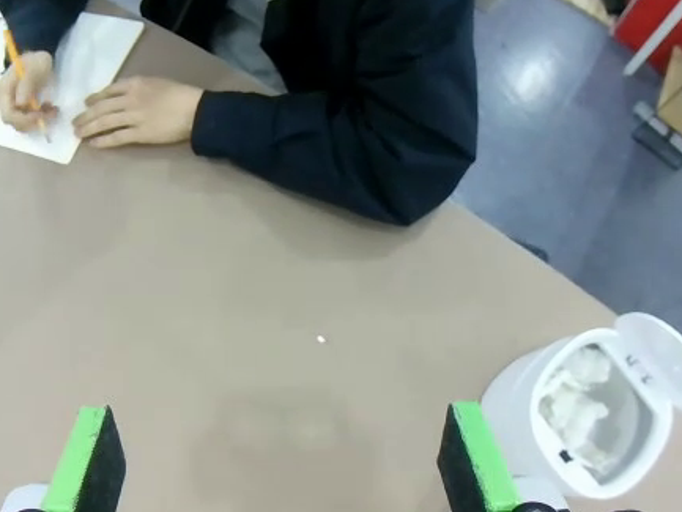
A string stretched from the surface at column 561, row 233 to the surface at column 673, row 117 would measure 0.58 m.
The surface at column 673, row 117 sits 1.62 m from the camera.
Between the surface at column 150, row 336 and the surface at column 570, row 435, the one that lies farther from the camera is the surface at column 150, row 336.
